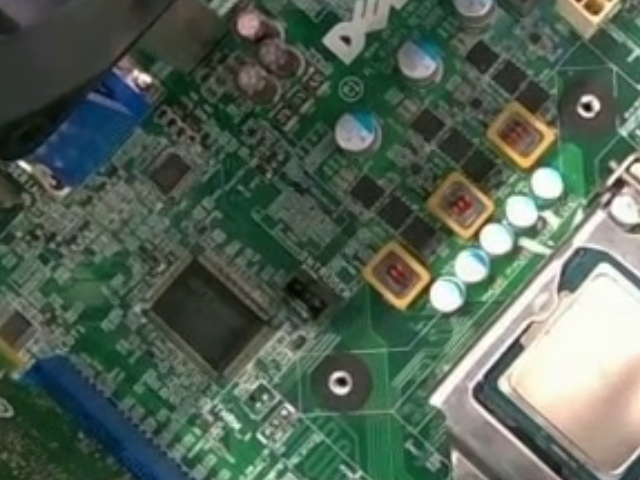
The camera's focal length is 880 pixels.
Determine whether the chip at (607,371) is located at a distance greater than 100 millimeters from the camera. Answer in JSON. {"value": true}
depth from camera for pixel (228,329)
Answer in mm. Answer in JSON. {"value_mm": 187}
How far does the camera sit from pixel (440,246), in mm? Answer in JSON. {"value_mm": 177}
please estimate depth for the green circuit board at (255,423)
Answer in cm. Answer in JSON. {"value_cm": 18.6}
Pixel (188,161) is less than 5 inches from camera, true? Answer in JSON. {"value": false}
